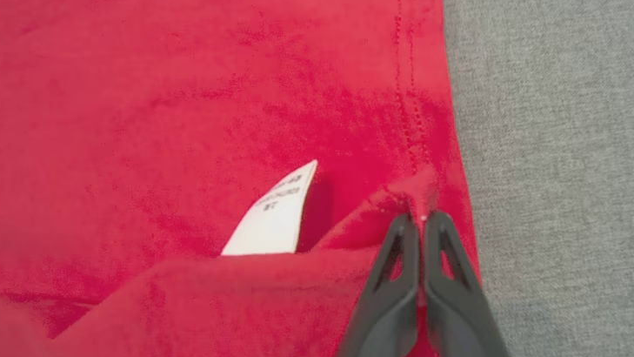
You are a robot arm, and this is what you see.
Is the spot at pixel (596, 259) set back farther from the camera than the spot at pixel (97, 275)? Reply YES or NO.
NO

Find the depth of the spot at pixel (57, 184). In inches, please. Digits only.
7.1

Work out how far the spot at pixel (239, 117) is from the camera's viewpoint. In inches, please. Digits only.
6.8

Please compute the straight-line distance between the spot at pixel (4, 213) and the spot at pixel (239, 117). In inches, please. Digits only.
3.7

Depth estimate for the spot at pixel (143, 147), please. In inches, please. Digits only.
7.0

